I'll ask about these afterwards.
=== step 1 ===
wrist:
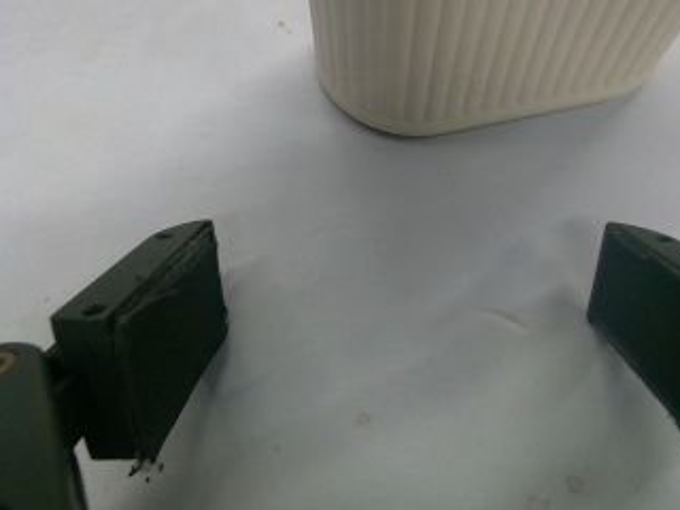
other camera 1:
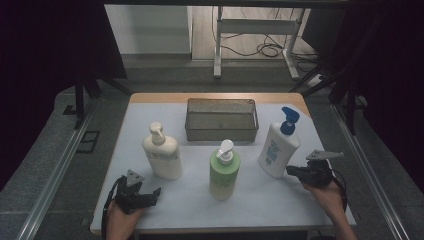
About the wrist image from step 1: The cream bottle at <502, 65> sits 0.101 m from the camera.
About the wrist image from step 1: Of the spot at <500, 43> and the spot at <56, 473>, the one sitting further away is the spot at <500, 43>.
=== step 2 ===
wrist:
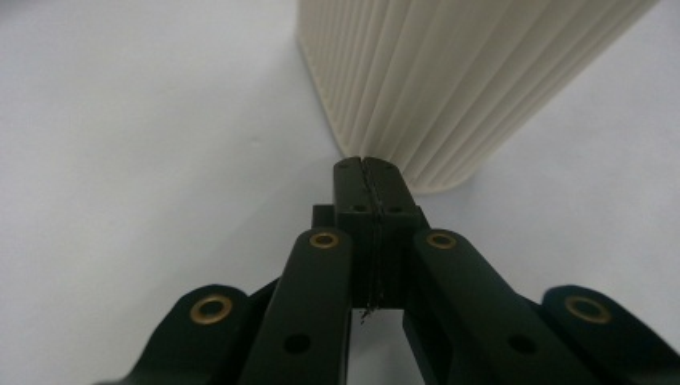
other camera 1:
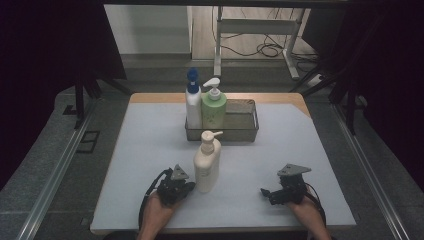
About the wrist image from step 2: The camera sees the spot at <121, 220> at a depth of 0.104 m.
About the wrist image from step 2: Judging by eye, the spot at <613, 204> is 0.123 m from the camera.
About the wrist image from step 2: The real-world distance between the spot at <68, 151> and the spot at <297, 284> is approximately 0.099 m.
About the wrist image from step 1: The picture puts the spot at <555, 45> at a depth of 0.100 m.
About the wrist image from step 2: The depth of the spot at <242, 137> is 0.120 m.
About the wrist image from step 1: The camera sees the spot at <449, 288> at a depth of 0.102 m.
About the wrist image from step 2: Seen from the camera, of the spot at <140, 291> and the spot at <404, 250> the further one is the spot at <140, 291>.
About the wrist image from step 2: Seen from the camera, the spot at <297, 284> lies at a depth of 0.061 m.
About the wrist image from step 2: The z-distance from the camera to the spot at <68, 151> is 0.111 m.
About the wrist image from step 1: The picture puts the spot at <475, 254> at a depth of 0.105 m.
